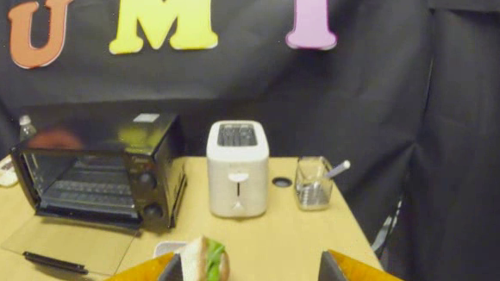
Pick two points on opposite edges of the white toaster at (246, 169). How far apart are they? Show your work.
True span ≈ 11.6 cm
Edges: (208, 169), (268, 169)
Apparent span = 268 − 208 = 60 px
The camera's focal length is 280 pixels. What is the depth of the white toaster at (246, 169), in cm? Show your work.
Depth = focal length × true span ÷ apparent span = 280 × 11.6 ÷ 60 = 54.1 cm
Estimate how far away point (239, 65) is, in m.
0.792
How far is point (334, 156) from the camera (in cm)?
89.9
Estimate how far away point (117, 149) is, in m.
0.442
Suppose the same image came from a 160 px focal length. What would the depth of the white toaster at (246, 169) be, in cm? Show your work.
Depth = focal length × true span ÷ apparent span = 160 × 11.6 ÷ 60 = 30.9 cm
